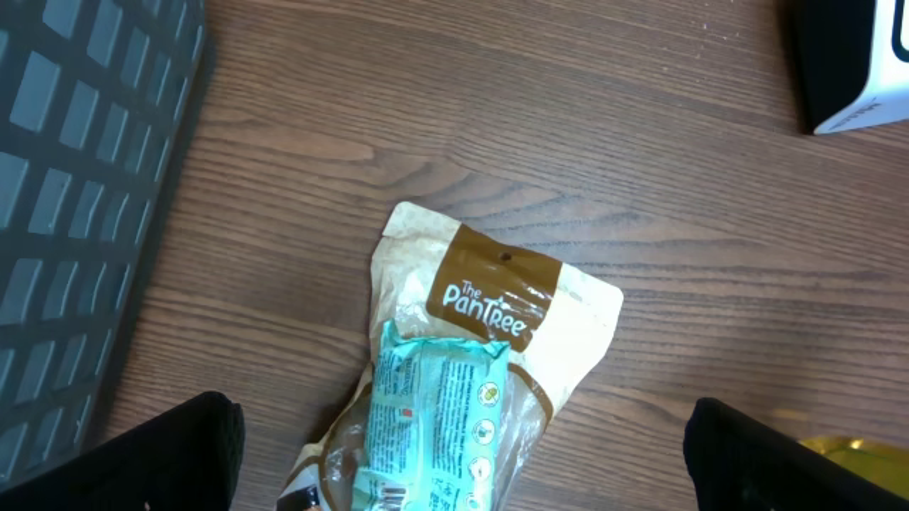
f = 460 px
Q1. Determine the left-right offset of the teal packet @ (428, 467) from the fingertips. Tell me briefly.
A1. Estimate: 0.6 inches left.

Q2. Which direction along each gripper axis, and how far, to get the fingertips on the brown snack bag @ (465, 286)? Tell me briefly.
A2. It's 0.2 inches right, 2.5 inches down and 6.5 inches forward.

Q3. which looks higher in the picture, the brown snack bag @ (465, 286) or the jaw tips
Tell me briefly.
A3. The brown snack bag @ (465, 286) is higher in the picture.

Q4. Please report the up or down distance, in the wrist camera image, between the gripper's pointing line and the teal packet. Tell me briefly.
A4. 5.5 inches down relative to the gripper axis.

